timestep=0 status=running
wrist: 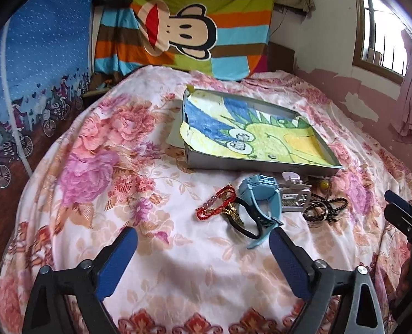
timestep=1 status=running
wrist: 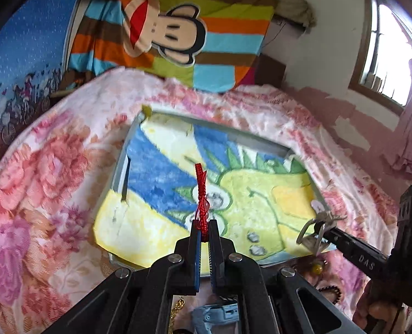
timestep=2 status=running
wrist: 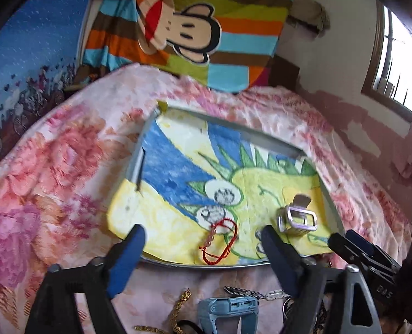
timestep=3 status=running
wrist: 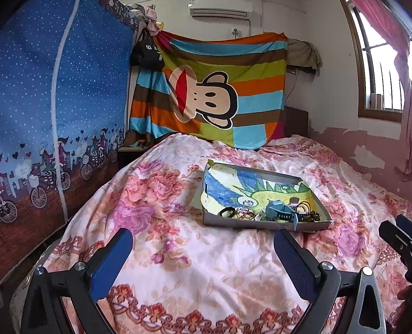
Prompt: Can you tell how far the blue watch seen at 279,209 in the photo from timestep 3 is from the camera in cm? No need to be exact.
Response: 37

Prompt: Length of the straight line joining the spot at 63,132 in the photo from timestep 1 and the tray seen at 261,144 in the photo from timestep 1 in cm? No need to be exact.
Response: 40

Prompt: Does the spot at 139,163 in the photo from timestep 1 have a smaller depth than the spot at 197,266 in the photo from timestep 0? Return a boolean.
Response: false

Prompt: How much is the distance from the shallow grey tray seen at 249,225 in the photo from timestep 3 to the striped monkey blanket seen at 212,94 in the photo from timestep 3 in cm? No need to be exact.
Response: 151

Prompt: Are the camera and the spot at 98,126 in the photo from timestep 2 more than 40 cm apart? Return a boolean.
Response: false

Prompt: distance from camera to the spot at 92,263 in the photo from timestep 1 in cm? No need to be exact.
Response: 11

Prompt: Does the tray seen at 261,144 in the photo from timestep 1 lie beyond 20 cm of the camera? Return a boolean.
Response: true

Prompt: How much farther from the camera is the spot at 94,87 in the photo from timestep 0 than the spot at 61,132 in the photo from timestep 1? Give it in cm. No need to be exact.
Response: 73

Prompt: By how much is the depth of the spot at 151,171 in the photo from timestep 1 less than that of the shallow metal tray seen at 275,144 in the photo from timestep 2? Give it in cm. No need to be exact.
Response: 14

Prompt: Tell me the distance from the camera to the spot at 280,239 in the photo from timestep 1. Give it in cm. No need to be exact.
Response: 21

